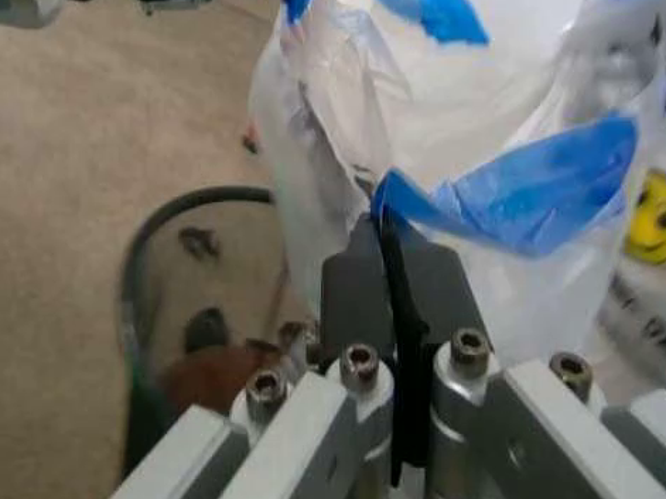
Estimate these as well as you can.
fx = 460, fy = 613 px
Length of the straight line joining the surface at (33, 402) and the surface at (0, 151)? Answer in a sentence. The distance separating the surface at (33, 402) and the surface at (0, 151) is roughly 39.7 cm.
Is it the case that the surface at (624, 50) is closer to the camera than the surface at (0, 151)? yes
Estimate the camera's range to the surface at (28, 252). Answer in a sentence. Looking through the camera, the surface at (28, 252) is about 59.4 cm away.
